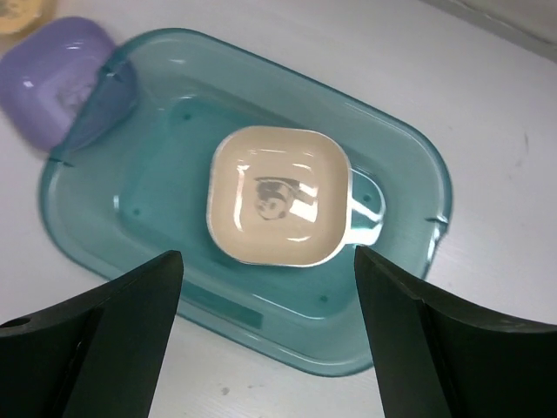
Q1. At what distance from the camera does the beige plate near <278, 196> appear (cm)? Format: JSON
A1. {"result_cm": 37.2}

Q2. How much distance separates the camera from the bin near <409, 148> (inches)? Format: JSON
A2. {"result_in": 13.3}

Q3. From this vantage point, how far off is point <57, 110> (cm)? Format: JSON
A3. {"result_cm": 40.3}

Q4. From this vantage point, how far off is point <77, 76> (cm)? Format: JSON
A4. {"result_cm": 40.9}

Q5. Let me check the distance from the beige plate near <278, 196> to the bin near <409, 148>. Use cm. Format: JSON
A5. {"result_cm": 14.1}

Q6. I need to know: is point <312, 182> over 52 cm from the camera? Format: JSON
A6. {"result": false}

